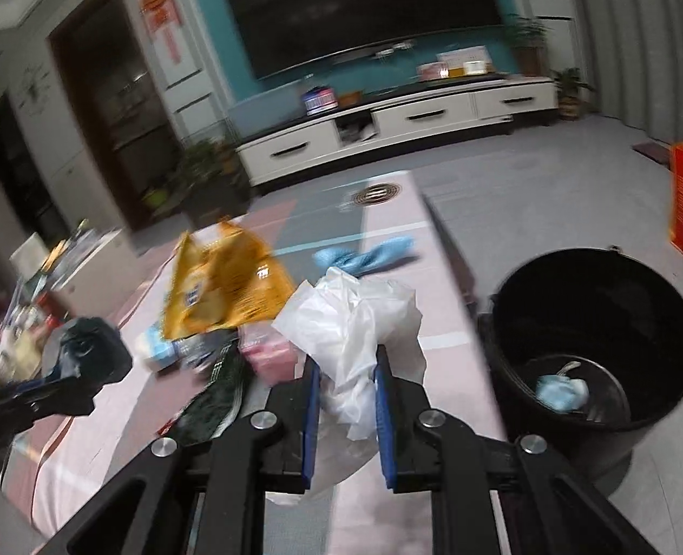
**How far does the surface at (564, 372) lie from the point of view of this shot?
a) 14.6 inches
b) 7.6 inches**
a) 14.6 inches

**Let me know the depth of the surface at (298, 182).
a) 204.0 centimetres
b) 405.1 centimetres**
a) 204.0 centimetres

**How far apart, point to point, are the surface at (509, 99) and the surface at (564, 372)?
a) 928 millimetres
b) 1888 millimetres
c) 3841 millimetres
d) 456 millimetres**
b) 1888 millimetres

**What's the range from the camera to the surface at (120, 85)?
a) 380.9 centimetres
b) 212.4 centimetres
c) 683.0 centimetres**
b) 212.4 centimetres

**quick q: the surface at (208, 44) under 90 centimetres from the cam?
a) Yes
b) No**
b) No

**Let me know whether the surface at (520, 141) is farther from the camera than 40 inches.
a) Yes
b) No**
a) Yes

